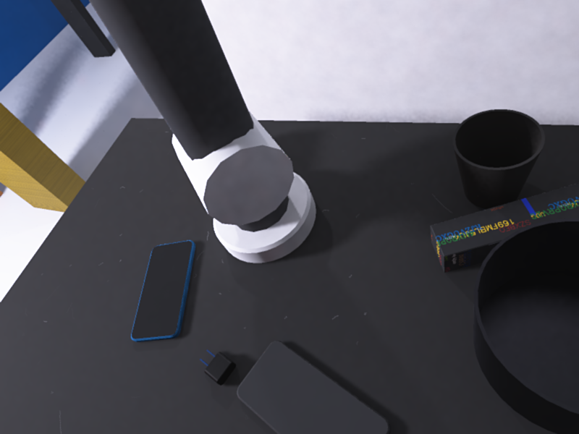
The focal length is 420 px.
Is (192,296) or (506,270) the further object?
(192,296)

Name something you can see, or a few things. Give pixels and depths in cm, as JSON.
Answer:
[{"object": "plug", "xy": [219, 367], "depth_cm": 48.8}, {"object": "phone", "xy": [304, 398], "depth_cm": 44.8}, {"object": "cup", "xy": [496, 149], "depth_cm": 52.0}]

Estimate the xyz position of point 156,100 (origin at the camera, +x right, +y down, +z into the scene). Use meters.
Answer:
(-0.127, -0.111, 0.403)

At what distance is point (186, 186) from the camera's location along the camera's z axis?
0.710 meters

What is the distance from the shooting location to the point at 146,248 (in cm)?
65.5

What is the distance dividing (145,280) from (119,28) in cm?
36.8

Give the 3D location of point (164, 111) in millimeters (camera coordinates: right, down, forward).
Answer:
(-121, -103, 411)

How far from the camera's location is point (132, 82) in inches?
105.18

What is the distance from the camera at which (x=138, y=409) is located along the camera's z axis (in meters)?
0.507

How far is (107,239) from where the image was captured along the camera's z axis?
0.695 meters

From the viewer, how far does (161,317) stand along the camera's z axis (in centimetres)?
56.2

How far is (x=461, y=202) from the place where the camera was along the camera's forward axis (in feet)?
1.750

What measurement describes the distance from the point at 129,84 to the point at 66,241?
2.220m

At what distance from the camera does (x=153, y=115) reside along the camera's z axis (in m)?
2.380

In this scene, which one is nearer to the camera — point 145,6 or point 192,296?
point 145,6

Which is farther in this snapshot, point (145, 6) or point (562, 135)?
point (562, 135)

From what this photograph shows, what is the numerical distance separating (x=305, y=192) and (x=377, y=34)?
39.0cm

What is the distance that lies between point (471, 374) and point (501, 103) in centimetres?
58.8
